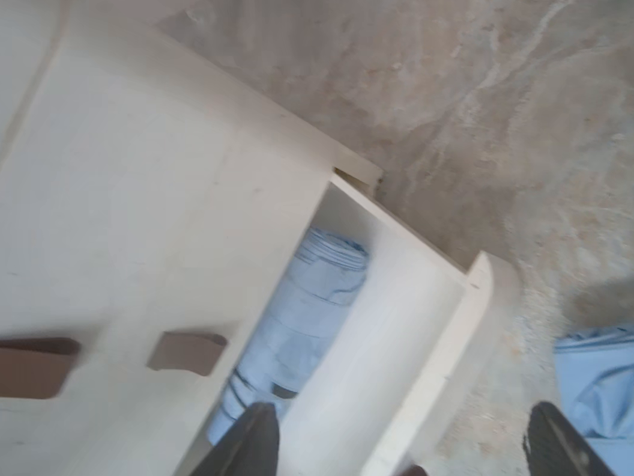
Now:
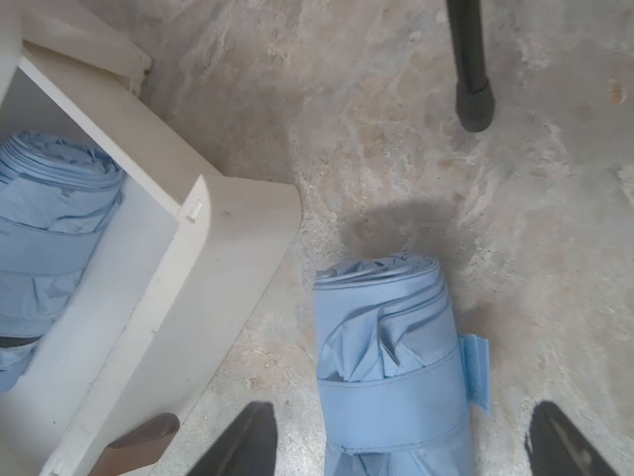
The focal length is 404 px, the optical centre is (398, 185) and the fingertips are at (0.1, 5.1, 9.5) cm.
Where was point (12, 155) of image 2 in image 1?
[313, 243]
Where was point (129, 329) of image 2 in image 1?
[423, 374]
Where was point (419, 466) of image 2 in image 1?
out of view
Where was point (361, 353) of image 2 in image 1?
[621, 410]
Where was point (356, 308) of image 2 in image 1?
[608, 368]
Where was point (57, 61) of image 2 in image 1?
[340, 175]
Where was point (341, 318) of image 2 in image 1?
[593, 378]
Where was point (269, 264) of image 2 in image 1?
[500, 333]
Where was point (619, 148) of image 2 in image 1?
out of view
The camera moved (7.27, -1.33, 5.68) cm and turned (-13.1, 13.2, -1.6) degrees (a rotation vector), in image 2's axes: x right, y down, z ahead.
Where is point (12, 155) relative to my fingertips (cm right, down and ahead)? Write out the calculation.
Same point in image 1: (313, 243)
Lens distortion: small
Without the rotation = (313, 243) rotated by (13.1, -13.2, 1.6) degrees = (209, 147)
Disparity in x = 209 - 12 = 197 px
Pixels from centre = 209 - 398 = -189 px
Depth = (focal length × move right - pixels from centre × move ahead) / disparity = (404 × 7.27 - (-189) × 5.68) / 197 = (2937.08 - (-1073.52)) / 197 = 4010.6 / 197 = 20.4 cm
Right of the camera = (x - centre x) × depth / focal length = (12 - 398) × 20.4 / 404 = -19.5 cm
Down from the camera = (y - centre y) × depth / focal length = (155 - 185) × 20.4 / 404 = -1.5 cm
Offset = (right, down, depth) - fingertips = (-19.5, -1.5, 20.4) - (0.1, 5.1, 9.5) = (-19.6, -6.6, 10.9) cm
Between the fingers? no
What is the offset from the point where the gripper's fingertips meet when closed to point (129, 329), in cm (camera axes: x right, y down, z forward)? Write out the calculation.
Same point in image 1: (423, 374)
Lens distortion: small
Without the rotation = (423, 374) rotated by (13.1, -13.2, 1.6) degrees = (327, 271)
Disparity in x = 327 - 129 = 198 px
Pixels from centre = 327 - 398 = -71 px
Depth = (focal length × move right - pixels from centre × move ahead) / disparity = (404 × 7.27 - (-71) × 5.68) / 198 = (2937.08 - (-403.28)) / 198 = 3340.36 / 198 = 16.9 cm
Right of the camera ≈ -11.3 cm
Down from the camera ≈ 5.6 cm
Offset = (right, down, depth) - fingertips = (-11.3, 5.6, 16.9) - (0.1, 5.1, 9.5) = (-11.4, 0.5, 7.4) cm
Between the fingers? no
